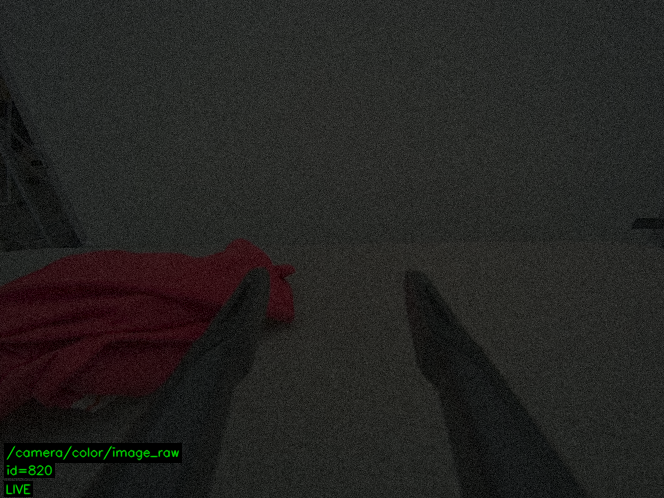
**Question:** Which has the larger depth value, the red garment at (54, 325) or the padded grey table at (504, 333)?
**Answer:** The padded grey table

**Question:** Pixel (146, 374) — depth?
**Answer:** Around 22.8 cm

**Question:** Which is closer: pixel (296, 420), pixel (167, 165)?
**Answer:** Pixel (296, 420)

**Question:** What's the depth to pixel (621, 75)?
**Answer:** Around 48.1 cm

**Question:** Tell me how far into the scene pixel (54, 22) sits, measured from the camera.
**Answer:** Around 54.9 cm

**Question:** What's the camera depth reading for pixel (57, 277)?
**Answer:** Around 23.7 cm

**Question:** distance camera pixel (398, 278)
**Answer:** Around 35.2 cm

